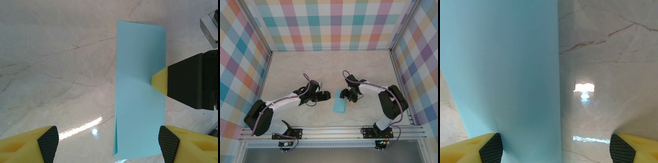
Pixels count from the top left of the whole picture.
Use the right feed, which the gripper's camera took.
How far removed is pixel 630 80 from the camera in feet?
0.235

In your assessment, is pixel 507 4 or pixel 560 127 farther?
pixel 560 127

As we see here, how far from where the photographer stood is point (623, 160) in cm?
7.9

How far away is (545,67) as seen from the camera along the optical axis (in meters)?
0.082

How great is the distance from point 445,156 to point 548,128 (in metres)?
0.053

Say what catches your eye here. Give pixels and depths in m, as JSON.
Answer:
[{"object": "paper", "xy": [501, 60], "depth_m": 0.090}]

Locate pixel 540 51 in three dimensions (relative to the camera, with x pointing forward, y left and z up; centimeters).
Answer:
(7.9, 0.4, 1.4)

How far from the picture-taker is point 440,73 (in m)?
0.116

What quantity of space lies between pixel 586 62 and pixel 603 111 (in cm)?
2.8

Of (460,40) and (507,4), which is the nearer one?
(507,4)

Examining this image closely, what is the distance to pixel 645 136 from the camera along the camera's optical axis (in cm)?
8.2

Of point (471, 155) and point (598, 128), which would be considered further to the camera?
point (598, 128)

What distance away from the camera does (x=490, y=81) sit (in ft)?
0.332

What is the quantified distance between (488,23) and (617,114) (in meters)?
0.078

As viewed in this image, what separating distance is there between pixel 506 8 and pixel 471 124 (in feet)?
0.319

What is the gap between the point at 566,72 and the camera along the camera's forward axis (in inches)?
3.19

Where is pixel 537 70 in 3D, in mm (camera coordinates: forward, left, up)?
(85, 6, 5)

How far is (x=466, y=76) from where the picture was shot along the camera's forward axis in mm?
107
